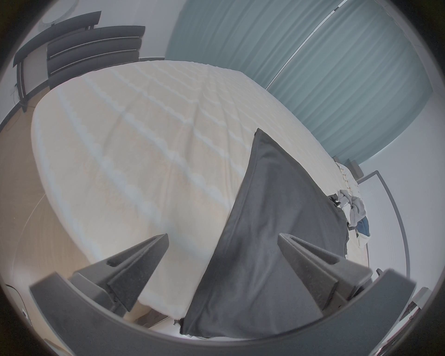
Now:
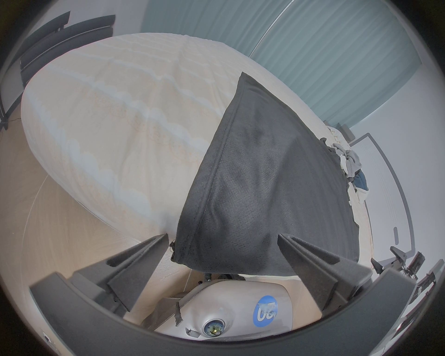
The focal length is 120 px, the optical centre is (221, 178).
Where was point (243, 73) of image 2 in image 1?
[258, 129]
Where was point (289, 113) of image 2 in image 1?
[299, 174]
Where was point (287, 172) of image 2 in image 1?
[279, 263]
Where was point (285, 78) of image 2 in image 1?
[300, 112]
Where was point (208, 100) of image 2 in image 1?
[218, 188]
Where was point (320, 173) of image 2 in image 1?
[317, 244]
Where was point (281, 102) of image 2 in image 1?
[292, 160]
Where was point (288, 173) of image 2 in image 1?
[280, 264]
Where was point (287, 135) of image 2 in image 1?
[290, 213]
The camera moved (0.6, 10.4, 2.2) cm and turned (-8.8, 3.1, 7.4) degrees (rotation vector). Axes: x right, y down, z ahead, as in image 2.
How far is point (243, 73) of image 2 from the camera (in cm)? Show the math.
Same point in image 1: (258, 129)
Lens distortion: too large to triangulate
Estimated depth ~ 28.7 cm
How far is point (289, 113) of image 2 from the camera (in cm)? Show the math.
Same point in image 1: (299, 174)
Lens distortion: too large to triangulate
Estimated depth ~ 30.8 cm
